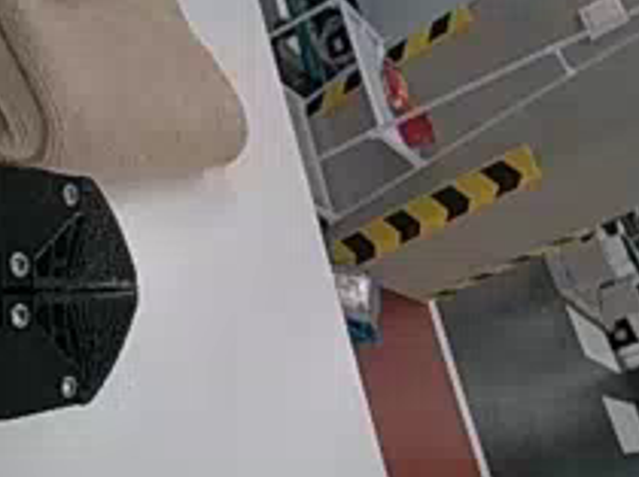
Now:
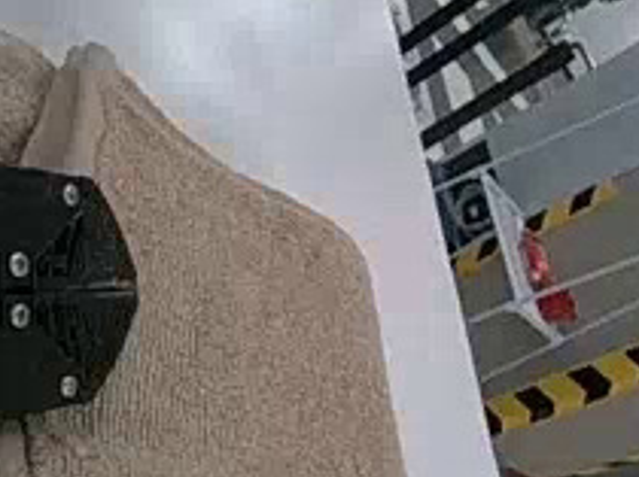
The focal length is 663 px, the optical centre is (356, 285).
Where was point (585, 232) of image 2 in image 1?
[439, 57]
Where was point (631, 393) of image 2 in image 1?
[487, 208]
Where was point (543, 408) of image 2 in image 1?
[410, 229]
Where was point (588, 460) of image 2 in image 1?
[457, 275]
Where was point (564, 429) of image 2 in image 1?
[431, 248]
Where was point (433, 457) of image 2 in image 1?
[254, 195]
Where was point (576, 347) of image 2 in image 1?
[437, 170]
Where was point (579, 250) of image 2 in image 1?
[438, 76]
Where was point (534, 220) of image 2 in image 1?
[395, 50]
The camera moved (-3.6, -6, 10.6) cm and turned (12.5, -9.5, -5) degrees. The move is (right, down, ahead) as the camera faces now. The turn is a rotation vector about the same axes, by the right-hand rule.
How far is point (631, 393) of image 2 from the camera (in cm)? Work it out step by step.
Match in image 1: (487, 208)
Lens distortion: small
Corrected for the turn = (487, 208) rotated by (-12.5, 9.5, 5) degrees = (607, 371)
Parallax in x = 607 - 631 = -24 px
Pixels from centre = 607 - 356 = 251 px
Depth = (focal length * move right - pixels from centre * move ahead) / parallax = (663 * (-3.6) - 251 * 10.6) / (-24) = (-2386.8 - 2660.6) / (-24) = -5047.4 / (-24) = 210.3 cm
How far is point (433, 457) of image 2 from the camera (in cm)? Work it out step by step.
Match in image 1: (254, 195)
Lens distortion: small
Corrected for the turn = (254, 195) rotated by (-12.5, 9.5, 5) degrees = (367, 337)
Parallax in y = 337 - 457 = -120 px
Pixels from centre = 337 - 285 = 52 px
Depth = (focal length * move down - pixels from centre * move ahead) / parallax = (663 * (-6) - 52 * 10.6) / (-120) = (-3978 - 551.2) / (-120) = -4529.2 / (-120) = 37.7 cm
